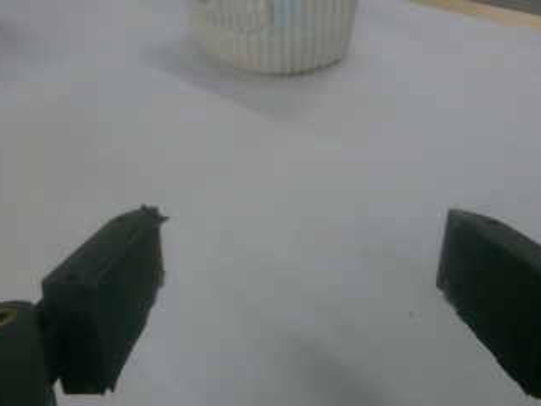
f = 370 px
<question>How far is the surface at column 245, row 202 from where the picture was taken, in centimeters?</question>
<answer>About 19.7cm.</answer>
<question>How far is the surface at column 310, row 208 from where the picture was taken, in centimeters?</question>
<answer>About 19.3cm.</answer>
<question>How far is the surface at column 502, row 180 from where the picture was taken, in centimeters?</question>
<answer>About 20.2cm.</answer>
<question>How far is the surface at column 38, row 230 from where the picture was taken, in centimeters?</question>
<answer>About 18.8cm.</answer>
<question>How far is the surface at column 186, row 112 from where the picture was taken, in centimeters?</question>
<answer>About 25.5cm.</answer>
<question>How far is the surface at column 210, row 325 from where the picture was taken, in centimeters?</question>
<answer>About 15.2cm.</answer>
